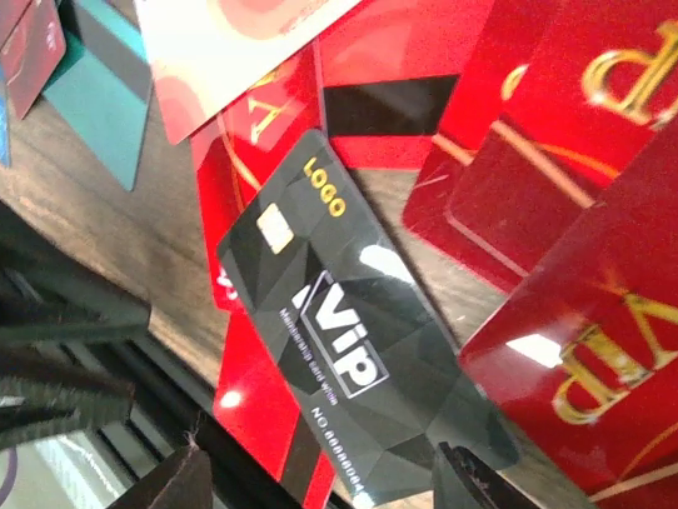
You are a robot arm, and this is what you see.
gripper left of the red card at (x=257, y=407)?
nope
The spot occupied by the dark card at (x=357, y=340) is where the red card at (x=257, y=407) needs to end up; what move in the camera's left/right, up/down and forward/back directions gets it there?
right 0.029 metres, up 0.024 metres, back 0.038 metres
